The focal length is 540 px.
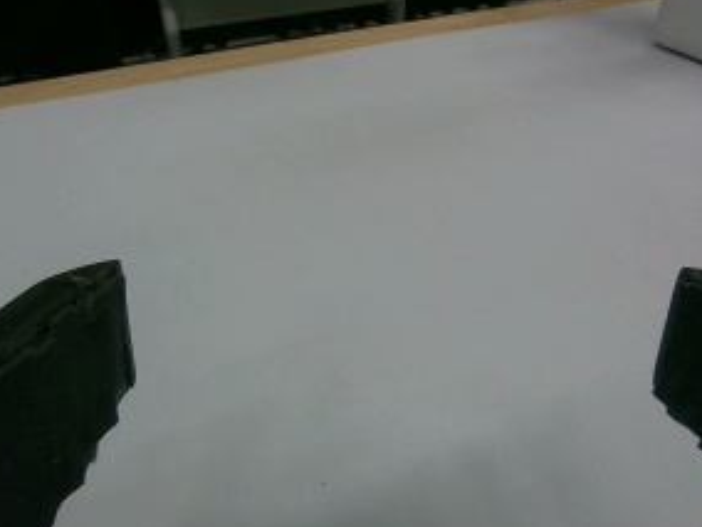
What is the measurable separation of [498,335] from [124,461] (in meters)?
0.139

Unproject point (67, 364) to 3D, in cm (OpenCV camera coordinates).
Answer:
(-3.8, 1.4, 7.1)

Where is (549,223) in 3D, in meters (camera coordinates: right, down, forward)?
(0.097, -0.019, 0.263)

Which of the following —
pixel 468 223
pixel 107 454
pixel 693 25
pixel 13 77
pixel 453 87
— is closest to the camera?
pixel 107 454

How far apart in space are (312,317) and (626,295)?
0.432 ft

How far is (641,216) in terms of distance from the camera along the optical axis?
26.8 centimetres

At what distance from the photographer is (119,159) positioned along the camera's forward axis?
1.007ft

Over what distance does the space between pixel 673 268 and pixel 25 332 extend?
252mm

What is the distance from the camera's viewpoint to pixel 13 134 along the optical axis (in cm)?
32.9

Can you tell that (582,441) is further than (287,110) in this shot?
No

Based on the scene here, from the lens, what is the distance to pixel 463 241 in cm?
25.3

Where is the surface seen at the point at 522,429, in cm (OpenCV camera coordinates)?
(5.7, 5.5, 17.8)

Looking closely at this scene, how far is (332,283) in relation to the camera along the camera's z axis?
0.230 m

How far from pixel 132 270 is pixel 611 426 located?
0.199 metres

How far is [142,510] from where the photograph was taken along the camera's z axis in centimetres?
15.6

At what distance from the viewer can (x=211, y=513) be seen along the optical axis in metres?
0.156

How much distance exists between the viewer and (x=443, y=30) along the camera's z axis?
0.525 m

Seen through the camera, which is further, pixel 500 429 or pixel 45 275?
pixel 45 275

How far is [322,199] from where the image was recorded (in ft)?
0.913

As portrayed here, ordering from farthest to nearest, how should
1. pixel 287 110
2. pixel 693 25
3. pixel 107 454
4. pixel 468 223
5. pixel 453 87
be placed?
1. pixel 693 25
2. pixel 453 87
3. pixel 287 110
4. pixel 468 223
5. pixel 107 454

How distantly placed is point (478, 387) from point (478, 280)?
5.6 centimetres

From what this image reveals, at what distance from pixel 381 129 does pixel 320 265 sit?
133 mm

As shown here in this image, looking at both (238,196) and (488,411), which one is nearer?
(488,411)
